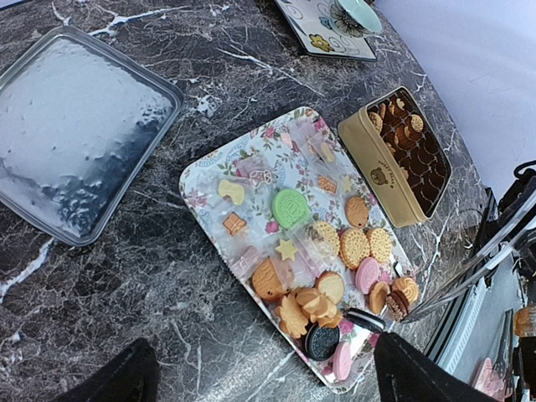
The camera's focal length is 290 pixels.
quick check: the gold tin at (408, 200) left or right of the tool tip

right

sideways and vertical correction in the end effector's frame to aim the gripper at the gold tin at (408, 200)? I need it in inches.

right 7.6 inches, then down 2.1 inches

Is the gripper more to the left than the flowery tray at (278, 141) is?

yes

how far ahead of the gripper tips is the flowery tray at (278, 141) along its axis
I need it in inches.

about 10.3 inches

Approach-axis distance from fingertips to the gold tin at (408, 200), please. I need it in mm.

about 261 millimetres

